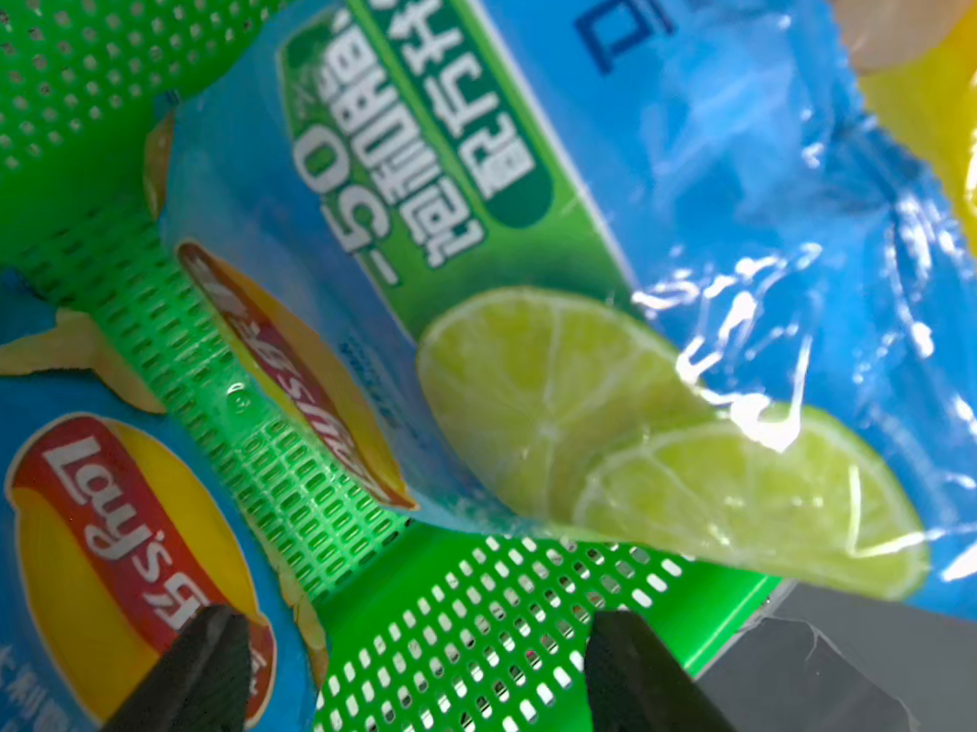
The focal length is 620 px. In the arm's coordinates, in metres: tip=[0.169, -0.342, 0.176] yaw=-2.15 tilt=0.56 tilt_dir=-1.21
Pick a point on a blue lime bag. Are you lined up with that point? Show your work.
Blue lime bag: at (564, 243)
Where the gripper would land: (279, 418)
Offset right in the image: about 0.011 m
Offset up in the image: about 0.056 m
Image right, in the arm's axes = (cos(yaw), sin(yaw)) = (cos(-2.15), sin(-2.15)) = (-0.547, -0.837)
Image up, in the arm's axes = (-sin(yaw), cos(yaw)) = (0.837, -0.547)
Move = offset right * image right + offset up * image up = 0.011 * (-0.547, -0.837) + 0.056 * (0.837, -0.547) = (0.041, -0.040) m
Target = tip + move = (0.169, -0.342) + (0.041, -0.040) = (0.210, -0.382) m
Distance to move = sqrt(0.041^2 + (-0.040)^2) = 0.057 m
Lined up (within 0.02 m)? 0.057 >= 0.02, so no
